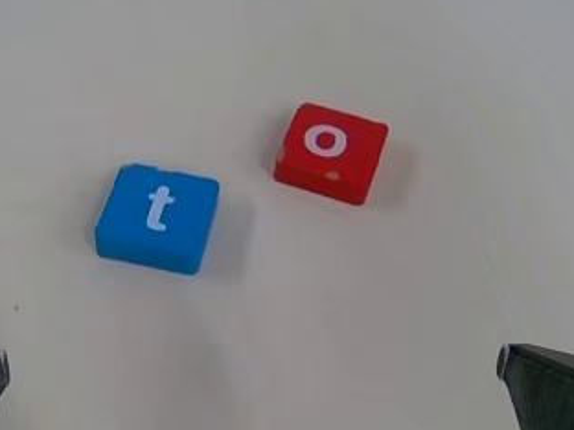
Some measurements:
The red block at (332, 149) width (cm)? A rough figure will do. About 3 centimeters.
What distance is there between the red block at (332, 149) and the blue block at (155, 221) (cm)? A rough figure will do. It's about 6 centimeters.
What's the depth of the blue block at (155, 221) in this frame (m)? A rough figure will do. Around 0.21 meters.
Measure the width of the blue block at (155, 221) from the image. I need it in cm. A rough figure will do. Close to 3 centimeters.
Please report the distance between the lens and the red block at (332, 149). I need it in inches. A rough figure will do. Maybe 9 inches.
